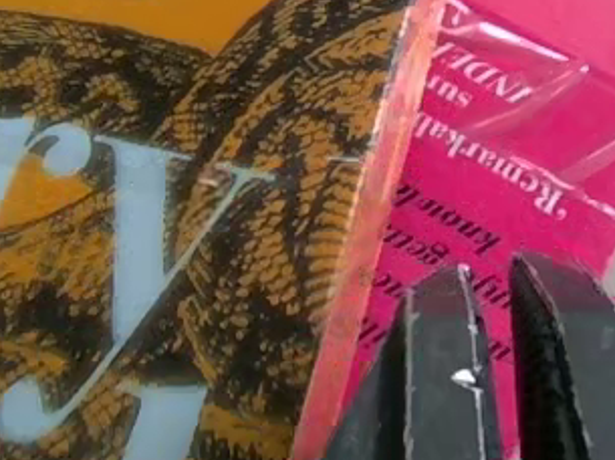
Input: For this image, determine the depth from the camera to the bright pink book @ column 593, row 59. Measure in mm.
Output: roughly 121mm
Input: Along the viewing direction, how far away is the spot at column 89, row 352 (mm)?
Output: roughly 95mm
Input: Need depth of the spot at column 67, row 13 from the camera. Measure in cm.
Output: roughly 11.1cm
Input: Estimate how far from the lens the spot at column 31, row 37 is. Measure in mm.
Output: roughly 110mm
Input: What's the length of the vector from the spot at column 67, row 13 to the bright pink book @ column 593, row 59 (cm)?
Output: roughly 7.8cm
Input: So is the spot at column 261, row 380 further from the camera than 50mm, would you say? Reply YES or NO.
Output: YES
